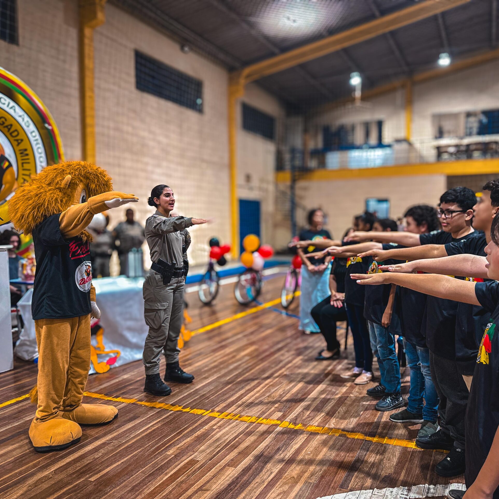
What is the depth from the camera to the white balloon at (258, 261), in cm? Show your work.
Opposite edges: (257, 251), (256, 270)
Actual size parallel to the image plane ≈ 32.5 cm
Apparent size = √((257 - 256)² + (270 - 251)²) = 19 px
Focal length ≈ 410 px
Distance from the camera = focal length · actual size / apparent size = 410 · 32.5 / 19 = 701.3 cm
